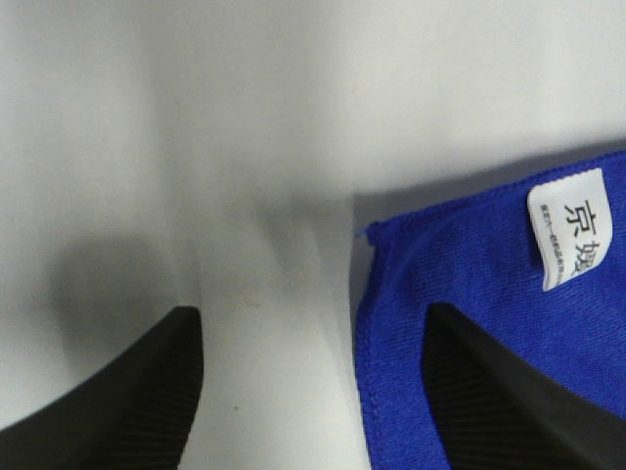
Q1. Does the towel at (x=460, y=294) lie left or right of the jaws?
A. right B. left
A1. A

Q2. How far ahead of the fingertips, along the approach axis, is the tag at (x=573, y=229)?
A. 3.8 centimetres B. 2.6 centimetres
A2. B

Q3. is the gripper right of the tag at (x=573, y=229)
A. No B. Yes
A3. A

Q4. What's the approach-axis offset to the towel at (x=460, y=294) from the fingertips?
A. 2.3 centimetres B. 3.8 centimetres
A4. A

